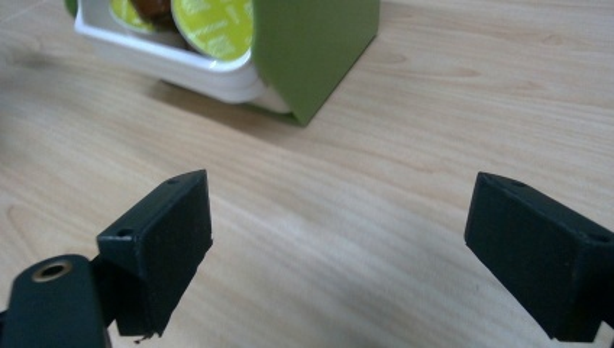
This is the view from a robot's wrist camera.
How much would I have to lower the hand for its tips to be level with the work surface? Approx. 1.7 inches
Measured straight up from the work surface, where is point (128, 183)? Approx. 0.0 inches
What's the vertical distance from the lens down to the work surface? Approx. 5.4 inches
